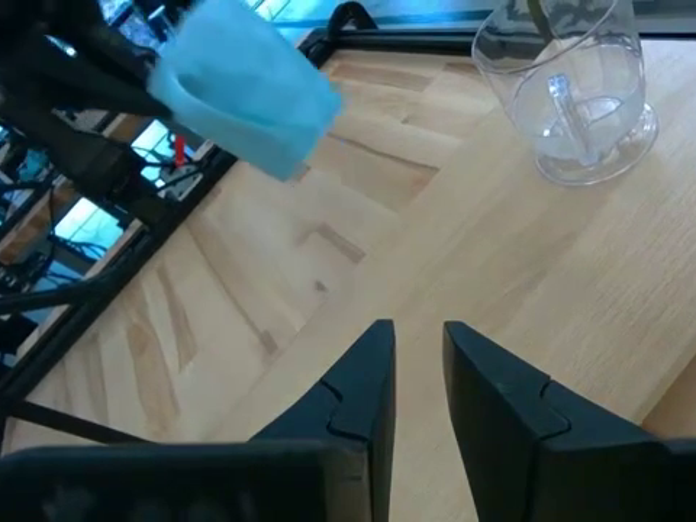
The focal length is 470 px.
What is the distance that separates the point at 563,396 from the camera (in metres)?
0.069

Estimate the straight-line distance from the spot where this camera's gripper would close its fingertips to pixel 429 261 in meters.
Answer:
0.188

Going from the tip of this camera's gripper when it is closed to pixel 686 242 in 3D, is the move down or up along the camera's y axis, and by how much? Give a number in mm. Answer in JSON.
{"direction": "up", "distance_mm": 26}

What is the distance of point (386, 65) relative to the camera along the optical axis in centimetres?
59.1

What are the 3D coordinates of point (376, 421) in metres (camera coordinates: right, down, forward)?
(0.004, 0.021, 0.063)

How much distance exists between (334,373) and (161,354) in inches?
20.10

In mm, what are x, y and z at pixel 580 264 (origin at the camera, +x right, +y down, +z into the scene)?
(115, 2, 226)

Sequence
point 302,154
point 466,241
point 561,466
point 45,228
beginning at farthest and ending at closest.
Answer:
point 45,228, point 302,154, point 466,241, point 561,466

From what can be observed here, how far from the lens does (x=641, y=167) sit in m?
0.232

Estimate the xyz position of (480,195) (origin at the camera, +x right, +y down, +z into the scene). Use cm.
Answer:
(8.5, -4.2, 29.7)

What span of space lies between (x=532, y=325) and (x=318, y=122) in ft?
0.588

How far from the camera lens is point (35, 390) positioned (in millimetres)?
706

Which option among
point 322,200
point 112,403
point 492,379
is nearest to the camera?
point 492,379

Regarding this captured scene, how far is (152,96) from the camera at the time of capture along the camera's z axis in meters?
0.294

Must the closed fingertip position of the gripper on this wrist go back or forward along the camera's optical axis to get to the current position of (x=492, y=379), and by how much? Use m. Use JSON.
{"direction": "back", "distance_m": 0.032}

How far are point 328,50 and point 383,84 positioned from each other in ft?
0.682

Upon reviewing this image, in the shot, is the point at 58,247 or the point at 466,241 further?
the point at 58,247

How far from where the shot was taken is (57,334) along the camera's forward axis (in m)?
0.726

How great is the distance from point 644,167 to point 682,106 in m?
0.042

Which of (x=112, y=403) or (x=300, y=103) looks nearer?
(x=300, y=103)

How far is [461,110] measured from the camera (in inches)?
17.31

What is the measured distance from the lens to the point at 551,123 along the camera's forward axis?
0.732ft

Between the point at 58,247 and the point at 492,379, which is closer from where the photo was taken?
the point at 492,379

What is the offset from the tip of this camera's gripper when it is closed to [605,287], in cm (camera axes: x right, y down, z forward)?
(10.1, -0.6, 10.4)

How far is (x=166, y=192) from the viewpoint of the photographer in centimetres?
73.0

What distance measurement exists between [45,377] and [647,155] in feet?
2.576

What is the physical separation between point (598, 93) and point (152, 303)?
1.858 feet
